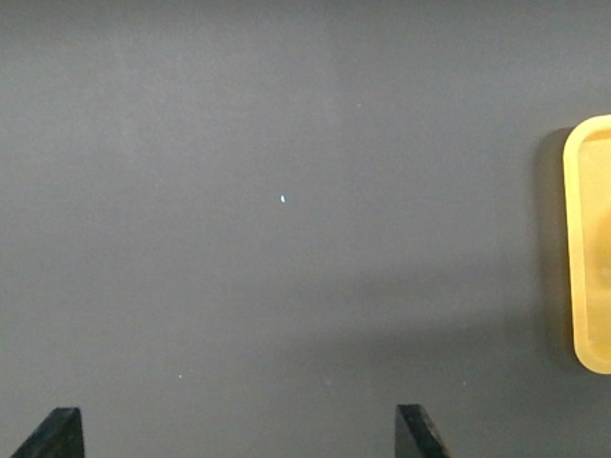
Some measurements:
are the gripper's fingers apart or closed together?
they're apart, with a wide gap between them.
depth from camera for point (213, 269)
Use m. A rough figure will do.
0.56
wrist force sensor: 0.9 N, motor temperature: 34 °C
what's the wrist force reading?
0.9 N
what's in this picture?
a mostly bare grey surface with part of a yellow tray at the right edge and two dark gripper tips at the bottom.
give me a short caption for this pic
yellow tray on a grey surface
